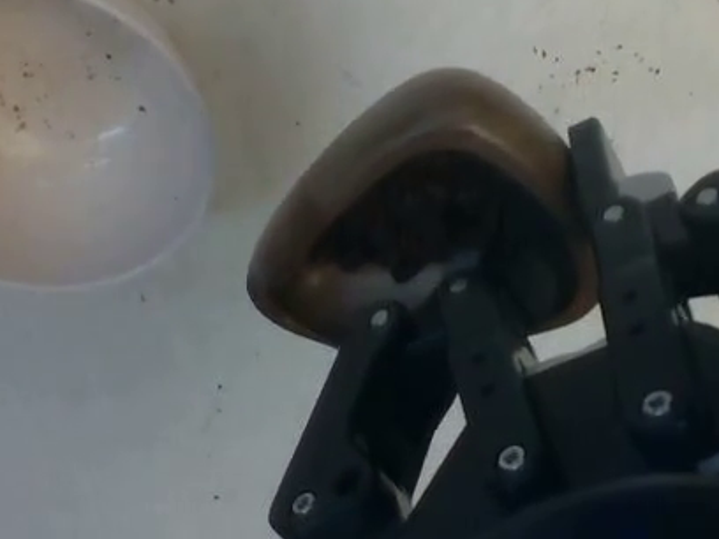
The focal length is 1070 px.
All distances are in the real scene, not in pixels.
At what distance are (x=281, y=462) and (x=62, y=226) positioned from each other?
0.626ft

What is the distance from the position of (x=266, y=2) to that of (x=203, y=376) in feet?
0.616

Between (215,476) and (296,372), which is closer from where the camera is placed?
(296,372)

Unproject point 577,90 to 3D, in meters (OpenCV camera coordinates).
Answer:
(0.087, -0.071, 0.427)

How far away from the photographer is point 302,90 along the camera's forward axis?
42.0 centimetres

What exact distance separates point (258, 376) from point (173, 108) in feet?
0.499

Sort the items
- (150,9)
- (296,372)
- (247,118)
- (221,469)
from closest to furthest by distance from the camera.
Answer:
(150,9)
(247,118)
(296,372)
(221,469)

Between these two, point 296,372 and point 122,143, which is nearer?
point 122,143

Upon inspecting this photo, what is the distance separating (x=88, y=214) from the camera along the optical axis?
41.9cm

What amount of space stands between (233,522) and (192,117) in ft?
0.896

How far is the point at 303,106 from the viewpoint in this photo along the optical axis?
0.424m

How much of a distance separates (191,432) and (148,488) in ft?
0.155

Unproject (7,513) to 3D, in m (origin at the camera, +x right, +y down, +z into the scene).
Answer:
(-0.179, 0.125, 0.557)

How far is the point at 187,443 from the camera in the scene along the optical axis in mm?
536

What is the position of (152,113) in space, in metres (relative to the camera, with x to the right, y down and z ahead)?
(-0.077, -0.058, 0.413)

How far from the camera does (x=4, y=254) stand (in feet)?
1.320

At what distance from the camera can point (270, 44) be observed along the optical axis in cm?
40.8

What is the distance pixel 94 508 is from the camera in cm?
56.0

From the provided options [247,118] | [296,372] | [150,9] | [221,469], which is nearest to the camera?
[150,9]

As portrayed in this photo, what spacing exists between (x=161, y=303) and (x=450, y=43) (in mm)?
172

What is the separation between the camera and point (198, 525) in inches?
22.66

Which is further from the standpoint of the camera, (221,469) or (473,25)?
(221,469)

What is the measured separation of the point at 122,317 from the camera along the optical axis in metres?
0.483
